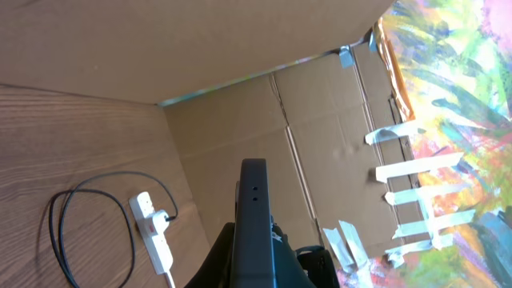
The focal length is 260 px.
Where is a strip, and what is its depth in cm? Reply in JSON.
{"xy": [426, 164], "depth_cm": 98.6}
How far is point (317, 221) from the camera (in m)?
1.017
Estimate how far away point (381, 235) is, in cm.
102.0
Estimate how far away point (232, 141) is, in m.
0.999
